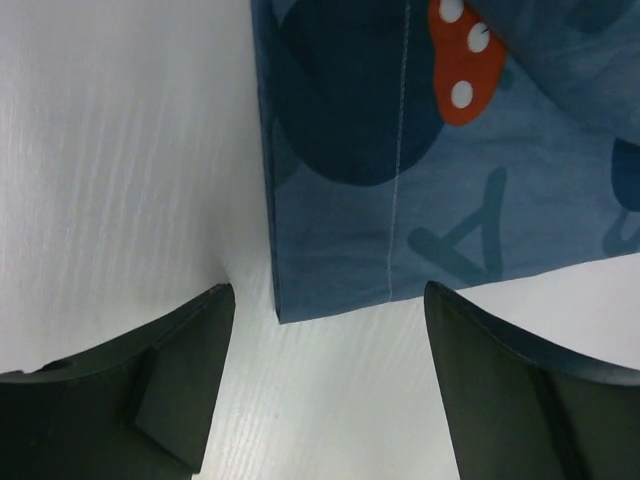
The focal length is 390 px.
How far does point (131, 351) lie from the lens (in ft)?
0.272

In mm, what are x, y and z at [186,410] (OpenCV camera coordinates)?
(-36, 44, 101)

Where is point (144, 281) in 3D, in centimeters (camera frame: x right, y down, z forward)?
(-6.3, 1.4, 13.5)

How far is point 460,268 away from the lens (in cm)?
17.7

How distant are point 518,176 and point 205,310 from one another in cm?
13.7

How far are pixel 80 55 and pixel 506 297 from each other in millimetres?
199

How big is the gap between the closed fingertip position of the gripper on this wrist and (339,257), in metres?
0.014

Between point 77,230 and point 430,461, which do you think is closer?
point 77,230

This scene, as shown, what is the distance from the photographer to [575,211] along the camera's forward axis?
0.185 metres

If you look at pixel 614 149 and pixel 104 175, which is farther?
pixel 614 149

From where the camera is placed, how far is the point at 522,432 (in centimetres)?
7.3

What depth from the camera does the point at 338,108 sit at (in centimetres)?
13.2

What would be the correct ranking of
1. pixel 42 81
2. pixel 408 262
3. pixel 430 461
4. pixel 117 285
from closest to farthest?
pixel 42 81, pixel 117 285, pixel 408 262, pixel 430 461

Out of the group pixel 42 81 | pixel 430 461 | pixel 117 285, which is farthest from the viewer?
pixel 430 461

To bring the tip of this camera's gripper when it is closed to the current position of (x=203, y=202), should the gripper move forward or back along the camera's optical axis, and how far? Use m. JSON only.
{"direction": "back", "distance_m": 0.019}

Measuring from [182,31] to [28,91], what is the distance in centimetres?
4.5

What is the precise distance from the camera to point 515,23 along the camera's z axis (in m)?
0.128

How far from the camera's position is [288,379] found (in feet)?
0.568

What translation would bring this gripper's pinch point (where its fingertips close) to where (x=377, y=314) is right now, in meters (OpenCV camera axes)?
(0.022, 0.014, 0.024)

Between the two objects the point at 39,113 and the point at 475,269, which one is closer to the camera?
the point at 39,113

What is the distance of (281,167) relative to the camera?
0.134 m

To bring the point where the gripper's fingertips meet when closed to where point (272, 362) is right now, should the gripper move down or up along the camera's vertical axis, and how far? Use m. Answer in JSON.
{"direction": "down", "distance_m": 0.033}

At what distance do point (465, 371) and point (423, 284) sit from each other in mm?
72

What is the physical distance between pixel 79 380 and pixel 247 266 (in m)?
0.086

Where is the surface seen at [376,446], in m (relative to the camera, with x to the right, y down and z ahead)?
(0.028, 0.112, 0.210)

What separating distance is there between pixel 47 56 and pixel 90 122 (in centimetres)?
1.8

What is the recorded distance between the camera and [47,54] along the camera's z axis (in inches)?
4.05
